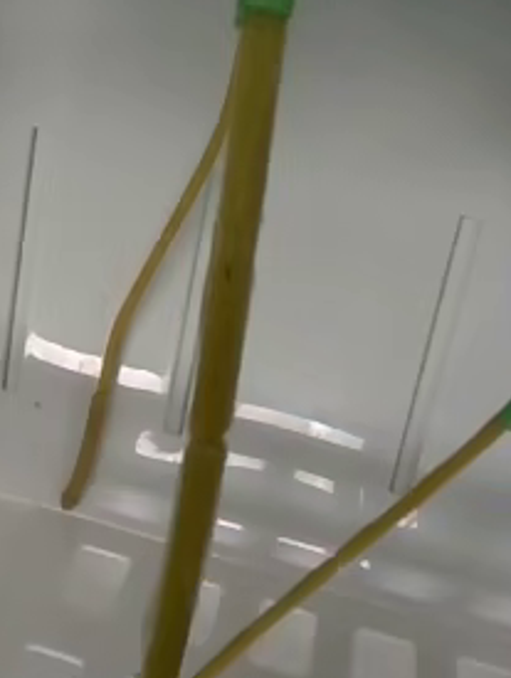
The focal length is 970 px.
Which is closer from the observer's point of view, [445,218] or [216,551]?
[445,218]

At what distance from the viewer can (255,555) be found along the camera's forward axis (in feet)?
0.88

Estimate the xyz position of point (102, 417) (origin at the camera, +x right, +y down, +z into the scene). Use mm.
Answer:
(-41, 21, 262)

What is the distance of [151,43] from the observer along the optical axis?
0.23 m

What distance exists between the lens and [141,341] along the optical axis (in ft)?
0.83

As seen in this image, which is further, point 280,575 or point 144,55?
point 280,575

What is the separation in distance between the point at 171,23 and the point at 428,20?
5.9 cm

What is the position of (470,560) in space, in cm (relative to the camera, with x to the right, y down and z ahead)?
(5.3, 5.6, 26.0)

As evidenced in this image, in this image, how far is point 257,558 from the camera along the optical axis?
0.27 metres

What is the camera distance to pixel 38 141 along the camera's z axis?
0.785ft

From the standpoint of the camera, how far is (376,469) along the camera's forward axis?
0.26 m

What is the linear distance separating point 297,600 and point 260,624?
0.53 inches

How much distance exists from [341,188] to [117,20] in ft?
0.22

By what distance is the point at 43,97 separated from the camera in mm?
235

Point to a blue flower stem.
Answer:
(253, 193)

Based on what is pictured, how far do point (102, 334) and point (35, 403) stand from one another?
1.13 inches

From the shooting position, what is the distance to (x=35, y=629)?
23.7 cm
